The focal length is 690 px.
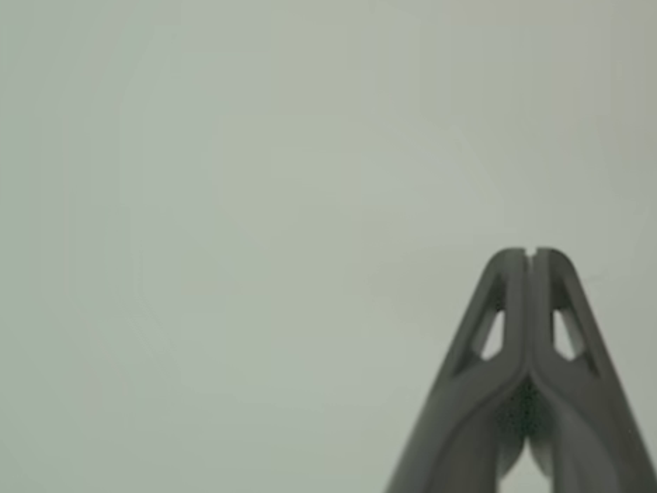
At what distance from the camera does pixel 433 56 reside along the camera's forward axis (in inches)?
23.95

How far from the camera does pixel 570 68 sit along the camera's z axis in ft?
1.901

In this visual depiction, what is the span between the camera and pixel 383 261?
725 mm

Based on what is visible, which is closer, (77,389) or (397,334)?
(397,334)

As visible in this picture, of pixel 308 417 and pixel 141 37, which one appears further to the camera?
pixel 308 417

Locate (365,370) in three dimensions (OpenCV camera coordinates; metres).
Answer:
(0.040, 0.139, 0.799)

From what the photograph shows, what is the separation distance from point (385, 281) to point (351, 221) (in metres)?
0.076

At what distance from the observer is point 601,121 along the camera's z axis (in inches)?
23.40

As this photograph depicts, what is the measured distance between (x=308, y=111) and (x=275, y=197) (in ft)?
0.321

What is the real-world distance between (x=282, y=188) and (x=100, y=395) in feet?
1.188

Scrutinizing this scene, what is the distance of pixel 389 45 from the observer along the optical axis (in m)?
0.614

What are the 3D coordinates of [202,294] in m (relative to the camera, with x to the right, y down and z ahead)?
(-0.128, 0.050, 0.796)

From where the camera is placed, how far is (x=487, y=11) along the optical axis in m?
0.576

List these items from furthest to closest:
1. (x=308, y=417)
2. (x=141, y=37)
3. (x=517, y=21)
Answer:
(x=308, y=417) → (x=141, y=37) → (x=517, y=21)

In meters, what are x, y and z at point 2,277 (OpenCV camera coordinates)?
(-0.332, 0.031, 0.840)

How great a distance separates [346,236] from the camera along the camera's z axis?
2.363 ft

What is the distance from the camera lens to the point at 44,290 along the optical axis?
0.837m

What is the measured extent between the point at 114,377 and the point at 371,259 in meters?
0.343

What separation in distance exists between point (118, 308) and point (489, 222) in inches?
16.20

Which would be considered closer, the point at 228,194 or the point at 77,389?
the point at 228,194

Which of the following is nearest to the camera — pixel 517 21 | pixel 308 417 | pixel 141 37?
pixel 517 21

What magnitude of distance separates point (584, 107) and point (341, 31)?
226mm

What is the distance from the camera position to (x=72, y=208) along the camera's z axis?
0.778 m
